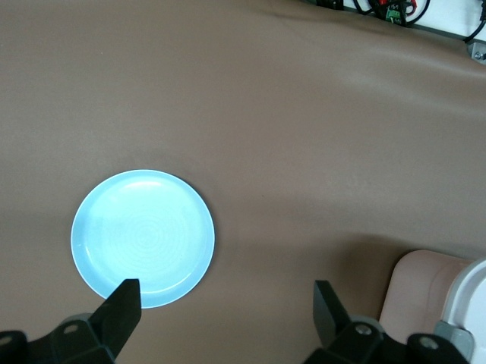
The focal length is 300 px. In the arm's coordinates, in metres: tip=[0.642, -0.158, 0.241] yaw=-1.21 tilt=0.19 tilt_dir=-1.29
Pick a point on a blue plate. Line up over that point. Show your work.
Blue plate: at (142, 227)
Going straight down, the gripper lands at: (205, 215)
Offset right in the image: about -0.083 m
Offset up in the image: about -0.014 m
Image right, in the arm's axes = (cos(yaw), sin(yaw)) = (cos(-1.21), sin(-1.21)) = (0.353, -0.936)
Image up, in the arm's axes = (-sin(yaw), cos(yaw)) = (0.936, 0.353)
Move = offset right * image right + offset up * image up = -0.083 * (0.353, -0.936) + (-0.014) * (0.936, 0.353) = (-0.042, 0.073) m
New position = tip + move = (0.642, -0.158) + (-0.042, 0.073) = (0.600, -0.085) m
Distance to move = sqrt((-0.042)^2 + 0.073^2) = 0.084 m
Lined up before moving (within 0.02 m)? 0.084 >= 0.02, so no
